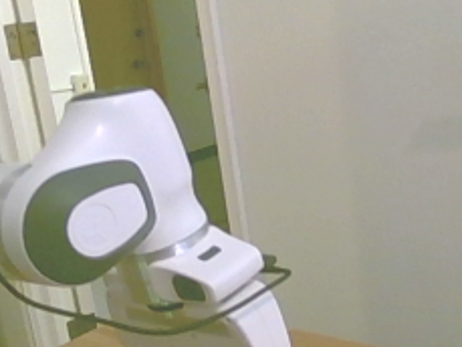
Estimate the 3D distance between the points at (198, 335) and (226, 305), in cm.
6.9
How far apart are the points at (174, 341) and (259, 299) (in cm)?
11.5
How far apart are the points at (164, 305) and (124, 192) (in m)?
0.136
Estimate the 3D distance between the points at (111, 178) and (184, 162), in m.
0.086
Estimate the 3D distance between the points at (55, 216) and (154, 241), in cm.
10.6
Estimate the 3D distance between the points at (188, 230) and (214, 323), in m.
0.083
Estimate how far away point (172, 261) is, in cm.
65.4
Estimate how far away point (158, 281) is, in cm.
65.5
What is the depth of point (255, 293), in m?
0.654
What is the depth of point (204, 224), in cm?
68.2
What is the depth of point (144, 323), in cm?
74.3
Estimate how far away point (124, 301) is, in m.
0.749
